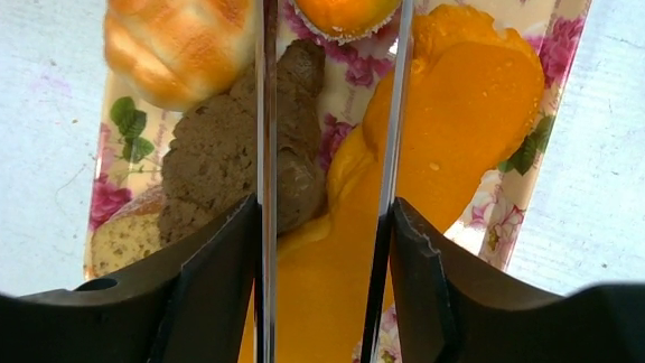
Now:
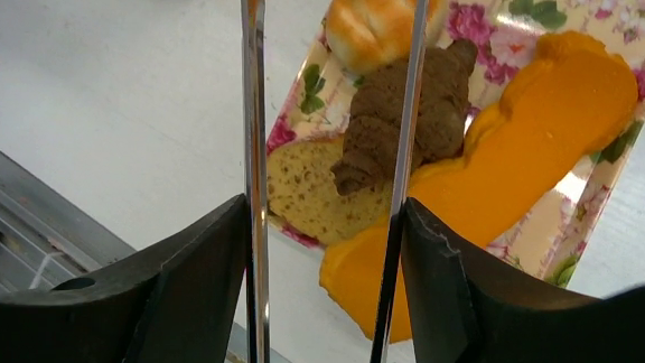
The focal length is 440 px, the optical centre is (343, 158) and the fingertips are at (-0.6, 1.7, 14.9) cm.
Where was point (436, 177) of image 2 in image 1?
[293, 257]
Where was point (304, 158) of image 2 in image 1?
[136, 235]
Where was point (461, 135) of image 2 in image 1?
[318, 188]
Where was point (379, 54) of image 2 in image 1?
[184, 91]
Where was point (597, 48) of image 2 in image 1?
[481, 30]
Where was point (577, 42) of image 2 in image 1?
[452, 27]
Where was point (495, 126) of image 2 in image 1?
[360, 169]
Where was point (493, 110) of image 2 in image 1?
[357, 141]
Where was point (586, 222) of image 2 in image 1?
[499, 254]
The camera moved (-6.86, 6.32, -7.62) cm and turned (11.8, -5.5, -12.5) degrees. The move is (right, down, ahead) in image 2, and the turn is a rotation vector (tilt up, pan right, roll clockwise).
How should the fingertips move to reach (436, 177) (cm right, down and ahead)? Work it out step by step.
In image 1: (293, 257)
Lens distortion: small
Corrected for the turn = (293, 257) rotated by (-11.8, 5.5, 12.5) degrees = (302, 347)
Shift in y = 347 - 177 = 170 px
Pixels from centre = 347 - 158 = 189 px
Depth = (focal length · move down - pixels from centre · move ahead) / shift = (440 · 6.32 - 189 · (-7.62)) / 170 = (2780.8 - (-1440.18)) / 170 = 4220.98 / 170 = 24.8 cm
Right of the camera = (x - centre x) · depth / focal length = (436 - 343) · 24.8 / 440 = 5.2 cm
Down from the camera = (y - centre y) · depth / focal length = (177 - 158) · 24.8 / 440 = 1.1 cm
From the fingertips = (right, down, depth) - fingertips = (5.2, 1.1, 24.8) - (-0.6, 1.7, 14.9) = (5.8, -0.6, 9.9) cm
Between the fingers? no
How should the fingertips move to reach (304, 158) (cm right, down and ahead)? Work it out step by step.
In image 1: (136, 235)
Lens distortion: small
Corrected for the turn = (136, 235) rotated by (-11.8, 5.5, 12.5) degrees = (155, 283)
Shift in x = 155 - 304 = -149 px
Pixels from centre = 155 - 343 = -188 px
Depth = (focal length · move right - pixels from centre · move ahead) / shift = (440 · (-6.86) - (-188) · (-7.62)) / (-149) = (-3018.4 - 1432.56) / (-149) = -4450.96 / (-149) = 29.9 cm
Right of the camera = (x - centre x) · depth / focal length = (304 - 343) · 29.9 / 440 = -2.7 cm
Down from the camera = (y - centre y) · depth / focal length = (158 - 158) · 29.9 / 440 = 0.0 cm
From the fingertips = (right, down, depth) - fingertips = (-2.7, 0.0, 29.9) - (-0.6, 1.7, 14.9) = (-2.1, -1.7, 15.0) cm
Between the fingers? no
